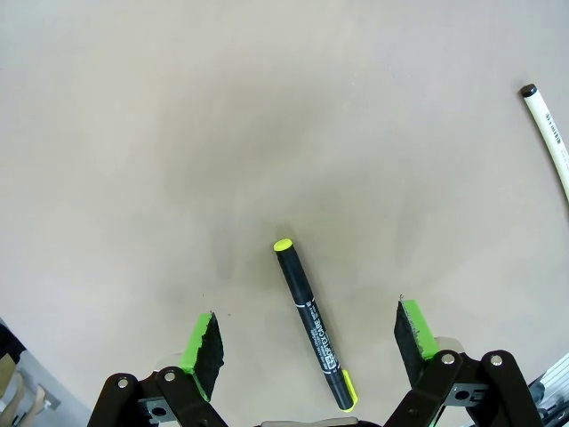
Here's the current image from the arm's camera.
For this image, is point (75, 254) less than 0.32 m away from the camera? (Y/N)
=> Y.
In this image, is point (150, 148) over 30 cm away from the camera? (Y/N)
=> N.
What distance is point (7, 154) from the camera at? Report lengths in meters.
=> About 0.149 m.
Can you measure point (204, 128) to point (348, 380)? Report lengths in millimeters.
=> About 171 mm.
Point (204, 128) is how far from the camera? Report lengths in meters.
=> About 0.141 m.
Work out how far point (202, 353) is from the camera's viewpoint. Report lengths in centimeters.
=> About 12.3 cm.
